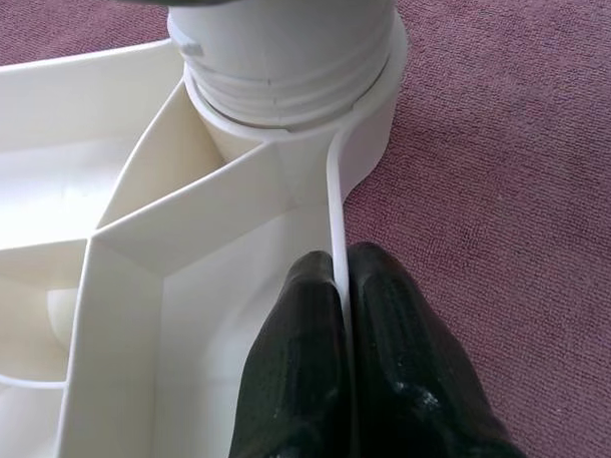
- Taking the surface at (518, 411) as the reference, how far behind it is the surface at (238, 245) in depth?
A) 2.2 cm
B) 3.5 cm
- B
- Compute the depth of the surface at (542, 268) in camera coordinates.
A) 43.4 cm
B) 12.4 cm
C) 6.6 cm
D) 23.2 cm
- B
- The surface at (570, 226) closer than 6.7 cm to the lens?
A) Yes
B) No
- B
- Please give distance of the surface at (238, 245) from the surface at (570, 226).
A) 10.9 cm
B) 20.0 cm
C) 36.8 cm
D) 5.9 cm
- A
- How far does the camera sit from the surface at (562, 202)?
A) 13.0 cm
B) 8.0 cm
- A
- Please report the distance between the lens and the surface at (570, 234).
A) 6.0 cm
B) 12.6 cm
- B
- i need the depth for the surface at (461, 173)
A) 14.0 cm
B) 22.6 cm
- A
